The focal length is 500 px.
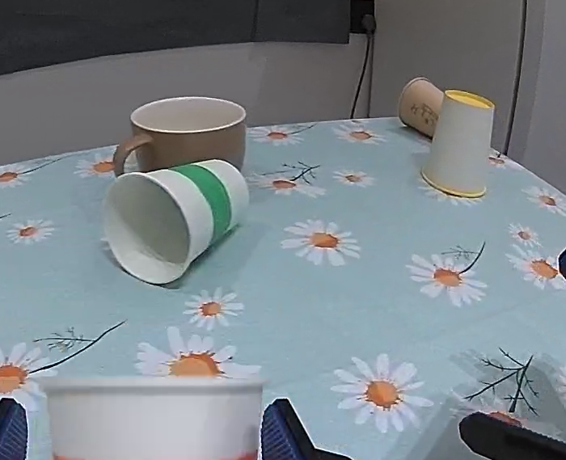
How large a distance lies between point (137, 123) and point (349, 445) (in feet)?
0.963

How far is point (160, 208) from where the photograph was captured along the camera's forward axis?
334 mm

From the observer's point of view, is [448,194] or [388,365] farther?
[448,194]

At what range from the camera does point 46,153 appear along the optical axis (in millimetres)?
966

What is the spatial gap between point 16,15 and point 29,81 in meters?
0.143

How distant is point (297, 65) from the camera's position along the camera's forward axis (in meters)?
1.130

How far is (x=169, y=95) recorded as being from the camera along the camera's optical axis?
1033mm

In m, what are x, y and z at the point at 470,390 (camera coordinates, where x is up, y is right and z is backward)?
(-0.086, 0.112, -0.263)

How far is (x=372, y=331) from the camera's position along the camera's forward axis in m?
0.298

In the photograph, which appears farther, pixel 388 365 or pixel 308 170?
pixel 308 170

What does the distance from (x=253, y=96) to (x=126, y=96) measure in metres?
0.291

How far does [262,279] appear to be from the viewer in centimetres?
33.3

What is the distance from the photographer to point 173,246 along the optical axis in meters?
0.340

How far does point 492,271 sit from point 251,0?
2.788ft

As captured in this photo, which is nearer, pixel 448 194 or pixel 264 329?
pixel 264 329

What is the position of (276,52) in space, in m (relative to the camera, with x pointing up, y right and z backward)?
(0.402, 0.003, -1.095)

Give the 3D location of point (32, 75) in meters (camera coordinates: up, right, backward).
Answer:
(0.327, -0.482, -0.880)

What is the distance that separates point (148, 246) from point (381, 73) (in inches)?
39.41

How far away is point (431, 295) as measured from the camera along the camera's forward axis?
0.336m

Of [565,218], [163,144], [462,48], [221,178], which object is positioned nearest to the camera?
[221,178]

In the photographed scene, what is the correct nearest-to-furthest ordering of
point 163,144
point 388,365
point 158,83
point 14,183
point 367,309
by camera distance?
point 388,365, point 367,309, point 163,144, point 14,183, point 158,83

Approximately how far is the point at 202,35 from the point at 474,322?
877 mm

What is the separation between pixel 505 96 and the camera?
2.779ft
